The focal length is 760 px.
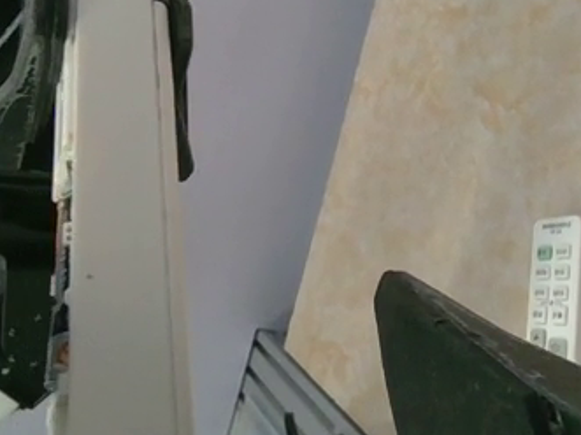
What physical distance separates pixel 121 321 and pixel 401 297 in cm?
4.9

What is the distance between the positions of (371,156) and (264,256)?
0.182 m

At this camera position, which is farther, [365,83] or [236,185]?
[236,185]

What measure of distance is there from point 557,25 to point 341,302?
0.947 feet

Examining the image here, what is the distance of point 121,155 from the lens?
14.5cm

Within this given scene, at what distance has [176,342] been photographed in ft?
0.430

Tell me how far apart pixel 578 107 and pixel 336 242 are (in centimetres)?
27.8

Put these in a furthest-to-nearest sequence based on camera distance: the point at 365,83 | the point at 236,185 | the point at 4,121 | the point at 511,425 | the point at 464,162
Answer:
1. the point at 236,185
2. the point at 365,83
3. the point at 464,162
4. the point at 4,121
5. the point at 511,425

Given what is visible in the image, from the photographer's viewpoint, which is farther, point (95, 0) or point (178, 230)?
point (95, 0)

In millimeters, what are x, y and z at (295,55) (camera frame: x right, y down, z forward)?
(4, -161, 751)

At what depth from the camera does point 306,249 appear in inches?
31.68

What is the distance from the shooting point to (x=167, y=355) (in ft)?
0.425

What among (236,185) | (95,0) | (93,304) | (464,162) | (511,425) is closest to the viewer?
(511,425)

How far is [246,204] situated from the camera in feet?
2.519

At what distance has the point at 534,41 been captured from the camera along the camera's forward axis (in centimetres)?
50.5

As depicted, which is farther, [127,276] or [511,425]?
[127,276]

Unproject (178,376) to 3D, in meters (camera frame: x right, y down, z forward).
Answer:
(-0.019, 0.027, 0.128)

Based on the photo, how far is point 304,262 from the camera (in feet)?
2.646

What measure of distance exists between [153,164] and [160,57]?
0.094ft

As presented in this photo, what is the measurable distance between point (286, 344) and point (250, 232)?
4.65 inches

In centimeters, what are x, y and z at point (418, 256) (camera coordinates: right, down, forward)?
(9.2, 2.8, 57.6)

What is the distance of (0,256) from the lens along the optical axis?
317 millimetres

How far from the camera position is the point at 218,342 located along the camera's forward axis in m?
0.792
